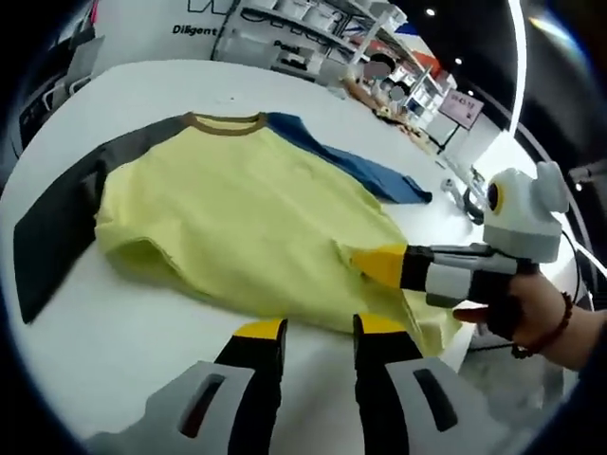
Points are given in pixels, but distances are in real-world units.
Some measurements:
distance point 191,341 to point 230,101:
15.6 inches
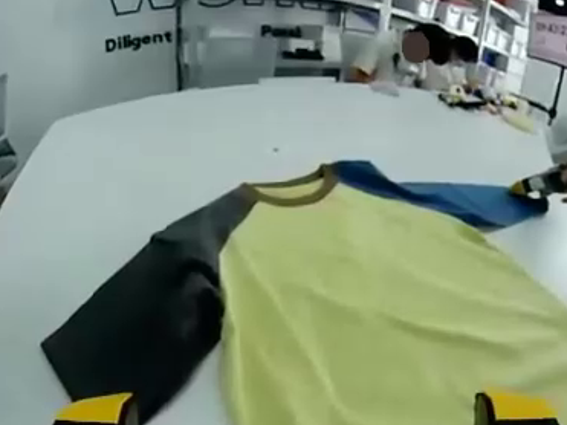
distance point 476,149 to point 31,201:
36.1 inches
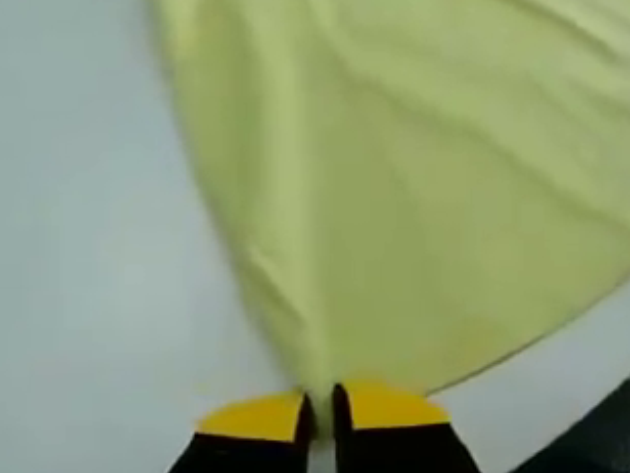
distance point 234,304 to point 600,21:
10.2 inches
